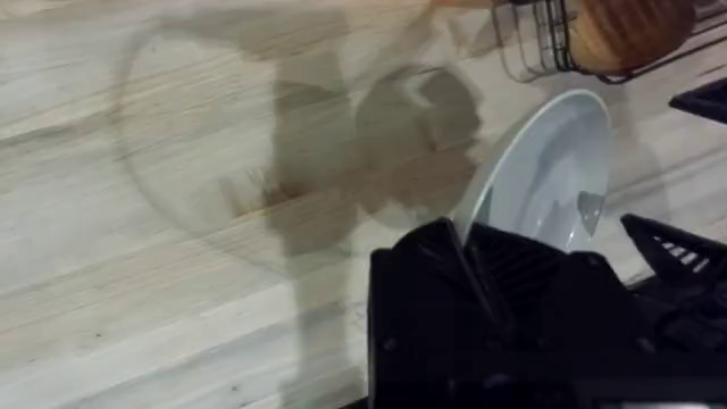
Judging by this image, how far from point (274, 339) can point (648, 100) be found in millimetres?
566

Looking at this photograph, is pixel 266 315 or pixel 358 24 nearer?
pixel 358 24

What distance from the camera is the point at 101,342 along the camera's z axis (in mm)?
444

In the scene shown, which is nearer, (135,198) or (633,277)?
(135,198)

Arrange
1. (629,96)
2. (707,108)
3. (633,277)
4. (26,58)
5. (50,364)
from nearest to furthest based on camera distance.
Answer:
(707,108)
(26,58)
(50,364)
(629,96)
(633,277)

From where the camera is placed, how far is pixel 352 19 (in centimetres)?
42.5

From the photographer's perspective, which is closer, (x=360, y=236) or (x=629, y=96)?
(x=360, y=236)

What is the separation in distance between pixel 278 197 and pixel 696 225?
620 millimetres

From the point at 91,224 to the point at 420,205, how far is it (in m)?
0.352

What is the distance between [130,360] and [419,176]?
38.6cm

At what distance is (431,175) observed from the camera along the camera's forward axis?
19.35 inches

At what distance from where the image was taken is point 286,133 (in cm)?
43.7

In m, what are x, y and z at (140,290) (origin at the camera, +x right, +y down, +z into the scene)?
(-0.234, 0.087, 0.440)

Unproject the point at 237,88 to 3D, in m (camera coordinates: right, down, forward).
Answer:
(-0.122, -0.121, 0.414)

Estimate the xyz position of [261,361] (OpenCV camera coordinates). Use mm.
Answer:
(-118, 184, 498)

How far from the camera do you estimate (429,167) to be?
19.23 inches

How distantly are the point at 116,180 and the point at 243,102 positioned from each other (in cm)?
14.6

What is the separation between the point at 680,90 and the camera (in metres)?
0.550

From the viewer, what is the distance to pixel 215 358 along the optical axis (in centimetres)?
48.2

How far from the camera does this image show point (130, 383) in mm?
463

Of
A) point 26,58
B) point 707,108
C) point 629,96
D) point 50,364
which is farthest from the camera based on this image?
point 629,96

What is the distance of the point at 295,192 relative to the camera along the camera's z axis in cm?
45.6

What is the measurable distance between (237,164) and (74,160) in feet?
0.491
